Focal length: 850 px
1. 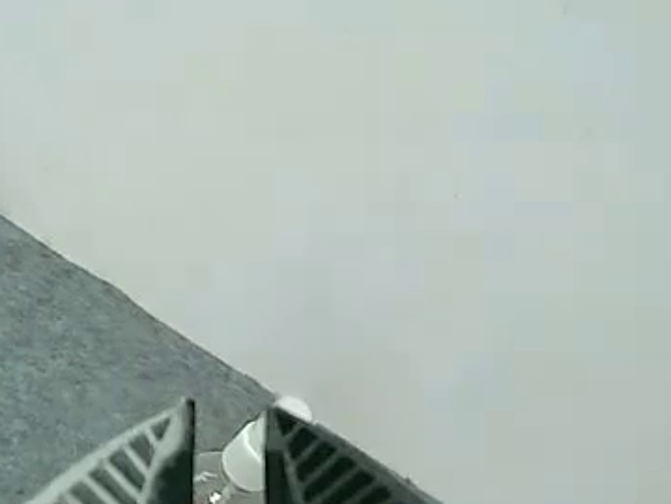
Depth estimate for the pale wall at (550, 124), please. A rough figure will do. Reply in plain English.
From the viewpoint of this photo, the pale wall at (550, 124) is 16in away.
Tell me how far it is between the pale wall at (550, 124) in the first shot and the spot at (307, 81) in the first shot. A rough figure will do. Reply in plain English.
The straight-line distance between the pale wall at (550, 124) in the first shot and the spot at (307, 81) in the first shot is 5in.
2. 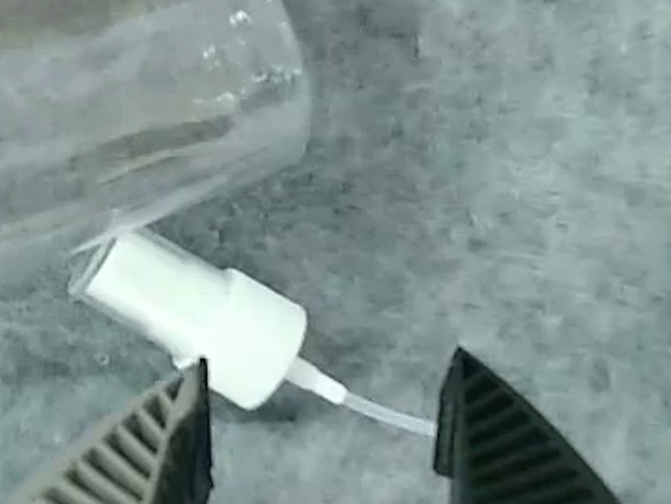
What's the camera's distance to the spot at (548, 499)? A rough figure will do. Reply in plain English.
The camera sees the spot at (548, 499) at a depth of 4in.
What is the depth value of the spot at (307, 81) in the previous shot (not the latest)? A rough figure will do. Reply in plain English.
The spot at (307, 81) in the previous shot (not the latest) appears at a camera distance of 17in.
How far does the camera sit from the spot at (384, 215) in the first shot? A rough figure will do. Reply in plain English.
The distance from the camera to the spot at (384, 215) in the first shot is 18in.
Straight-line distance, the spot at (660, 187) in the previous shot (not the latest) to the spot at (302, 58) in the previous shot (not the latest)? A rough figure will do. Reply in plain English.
The estimated distance from the spot at (302, 58) in the previous shot (not the latest) to the spot at (660, 187) in the previous shot (not the latest) is 7in.
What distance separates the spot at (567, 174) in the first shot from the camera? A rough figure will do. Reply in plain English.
The spot at (567, 174) in the first shot has a depth from the camera of 17in.
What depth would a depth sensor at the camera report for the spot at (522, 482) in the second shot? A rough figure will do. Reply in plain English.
Judging by eye, the spot at (522, 482) in the second shot is 4in from the camera.
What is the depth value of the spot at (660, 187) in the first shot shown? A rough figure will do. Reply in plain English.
Relative to the camera, the spot at (660, 187) in the first shot shown sits at a depth of 17in.
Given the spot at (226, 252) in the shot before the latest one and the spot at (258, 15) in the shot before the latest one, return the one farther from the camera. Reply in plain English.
Checking the spot at (226, 252) in the shot before the latest one against the spot at (258, 15) in the shot before the latest one, the farther from the camera turns out to be the spot at (226, 252) in the shot before the latest one.
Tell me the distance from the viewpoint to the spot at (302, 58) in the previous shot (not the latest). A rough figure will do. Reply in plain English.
The range from the camera to the spot at (302, 58) in the previous shot (not the latest) is 17in.
